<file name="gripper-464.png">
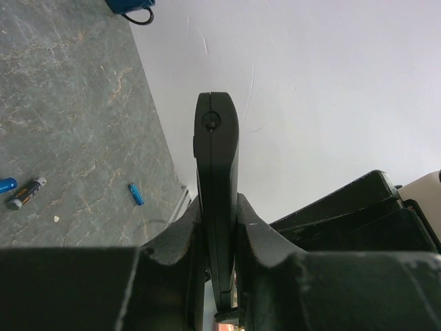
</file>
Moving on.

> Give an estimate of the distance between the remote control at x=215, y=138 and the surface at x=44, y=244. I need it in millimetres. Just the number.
256
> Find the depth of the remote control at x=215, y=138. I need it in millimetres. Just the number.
79
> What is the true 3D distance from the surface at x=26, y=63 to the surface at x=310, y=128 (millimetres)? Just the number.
646
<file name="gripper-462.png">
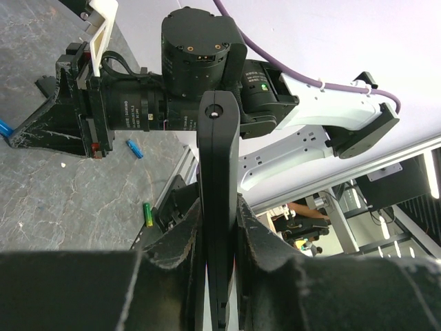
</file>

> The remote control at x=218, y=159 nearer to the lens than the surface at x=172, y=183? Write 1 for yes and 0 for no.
1
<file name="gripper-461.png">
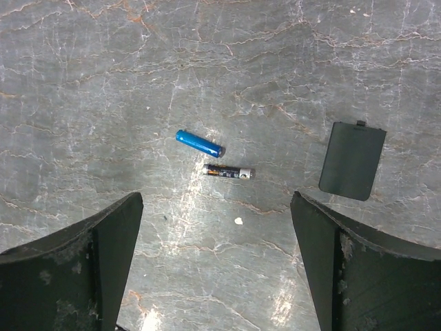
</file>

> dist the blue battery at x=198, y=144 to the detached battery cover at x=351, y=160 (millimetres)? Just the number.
125
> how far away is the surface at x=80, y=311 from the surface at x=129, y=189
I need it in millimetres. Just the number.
188
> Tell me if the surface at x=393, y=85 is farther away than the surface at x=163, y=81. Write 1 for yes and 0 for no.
0
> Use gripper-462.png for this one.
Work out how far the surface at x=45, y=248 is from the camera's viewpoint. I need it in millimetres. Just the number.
270
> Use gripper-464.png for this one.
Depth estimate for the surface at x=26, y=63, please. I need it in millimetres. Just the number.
287
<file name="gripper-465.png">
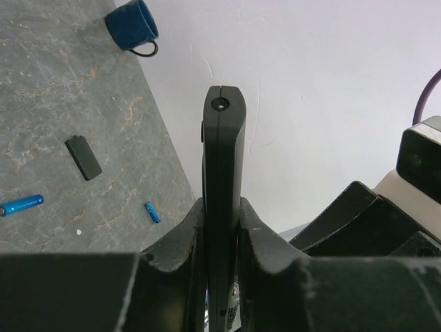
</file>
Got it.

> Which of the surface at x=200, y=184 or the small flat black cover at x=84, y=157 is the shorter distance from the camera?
small flat black cover at x=84, y=157
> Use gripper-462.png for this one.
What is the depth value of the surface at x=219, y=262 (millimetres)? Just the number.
109
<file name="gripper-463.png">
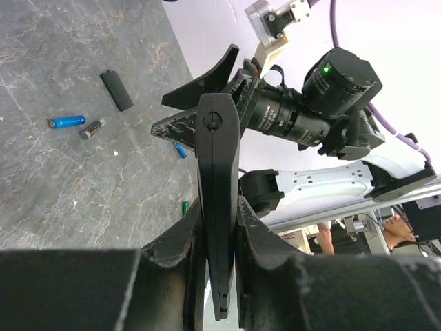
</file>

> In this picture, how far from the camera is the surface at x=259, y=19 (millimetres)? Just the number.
272
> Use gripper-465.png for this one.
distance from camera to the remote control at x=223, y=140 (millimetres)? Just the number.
78
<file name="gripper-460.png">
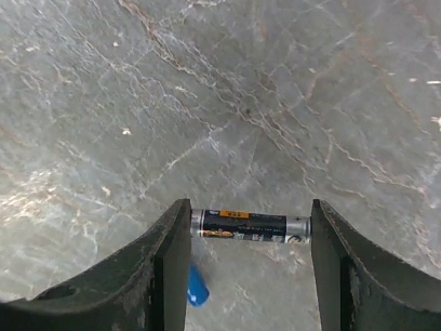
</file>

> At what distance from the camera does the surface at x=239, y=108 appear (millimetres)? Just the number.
180
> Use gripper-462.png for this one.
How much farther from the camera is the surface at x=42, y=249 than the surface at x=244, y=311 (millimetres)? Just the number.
195
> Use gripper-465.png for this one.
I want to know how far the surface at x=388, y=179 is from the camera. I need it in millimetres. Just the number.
189
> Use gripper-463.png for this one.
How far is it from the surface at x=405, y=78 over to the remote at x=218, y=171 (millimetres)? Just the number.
827
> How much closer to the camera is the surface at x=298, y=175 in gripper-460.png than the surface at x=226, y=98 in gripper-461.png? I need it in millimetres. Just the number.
41
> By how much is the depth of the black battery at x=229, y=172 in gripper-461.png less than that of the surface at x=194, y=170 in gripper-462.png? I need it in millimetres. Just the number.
592
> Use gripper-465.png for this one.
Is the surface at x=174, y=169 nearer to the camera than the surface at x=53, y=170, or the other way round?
surface at x=53, y=170
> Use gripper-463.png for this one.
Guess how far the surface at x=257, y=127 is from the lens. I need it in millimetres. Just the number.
329
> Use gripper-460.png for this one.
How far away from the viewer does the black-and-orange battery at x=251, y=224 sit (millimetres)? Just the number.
139
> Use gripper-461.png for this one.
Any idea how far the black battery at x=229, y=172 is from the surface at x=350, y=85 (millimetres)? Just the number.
119
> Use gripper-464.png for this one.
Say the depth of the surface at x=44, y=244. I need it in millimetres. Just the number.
254
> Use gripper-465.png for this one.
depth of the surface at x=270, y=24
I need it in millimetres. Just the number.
728
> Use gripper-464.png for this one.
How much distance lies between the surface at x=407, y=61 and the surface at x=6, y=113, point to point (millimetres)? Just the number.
838
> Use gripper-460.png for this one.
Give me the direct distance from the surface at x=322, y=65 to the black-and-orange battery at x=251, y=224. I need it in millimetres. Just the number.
84
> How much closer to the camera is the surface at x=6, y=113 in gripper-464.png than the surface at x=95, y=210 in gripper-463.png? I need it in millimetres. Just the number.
45
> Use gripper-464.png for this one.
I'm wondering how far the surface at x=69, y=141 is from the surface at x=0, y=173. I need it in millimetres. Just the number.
106
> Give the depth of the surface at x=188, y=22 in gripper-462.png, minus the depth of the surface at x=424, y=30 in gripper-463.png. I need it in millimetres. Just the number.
-454
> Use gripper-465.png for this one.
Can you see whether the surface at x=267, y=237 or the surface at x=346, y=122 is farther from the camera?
surface at x=346, y=122
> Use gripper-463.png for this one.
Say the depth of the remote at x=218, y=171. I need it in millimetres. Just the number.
79
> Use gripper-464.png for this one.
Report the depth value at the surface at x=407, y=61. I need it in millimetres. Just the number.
692
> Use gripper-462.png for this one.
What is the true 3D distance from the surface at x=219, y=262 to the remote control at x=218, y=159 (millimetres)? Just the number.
50
